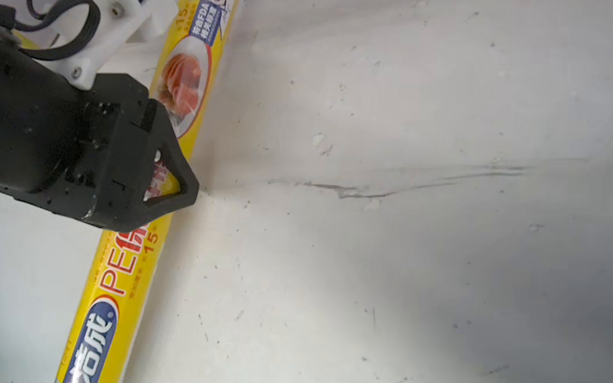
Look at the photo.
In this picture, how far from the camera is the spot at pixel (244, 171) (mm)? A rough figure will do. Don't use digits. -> Two hundred seventy-six millimetres.
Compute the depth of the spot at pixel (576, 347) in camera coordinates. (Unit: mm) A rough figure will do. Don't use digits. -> One hundred ninety-nine millimetres.
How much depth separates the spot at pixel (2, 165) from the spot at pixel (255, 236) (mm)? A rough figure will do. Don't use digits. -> One hundred three millimetres.
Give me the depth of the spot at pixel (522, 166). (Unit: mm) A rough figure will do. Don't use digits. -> Two hundred thirty millimetres.
